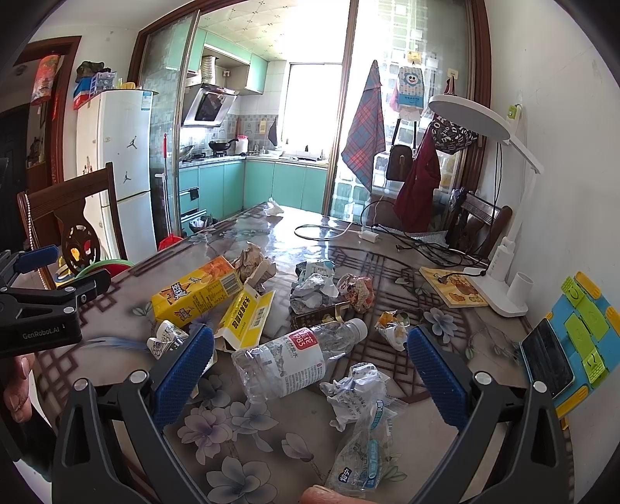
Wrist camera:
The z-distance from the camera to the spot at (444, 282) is 0.492m.
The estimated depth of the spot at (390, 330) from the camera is 0.296m.
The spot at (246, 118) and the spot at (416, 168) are 3.063m apart.
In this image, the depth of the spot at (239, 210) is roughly 3.045m.
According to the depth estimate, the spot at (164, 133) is 1.437m from the camera.
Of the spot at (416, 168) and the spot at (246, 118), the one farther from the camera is the spot at (246, 118).
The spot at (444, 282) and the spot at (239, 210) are 2.939m apart.
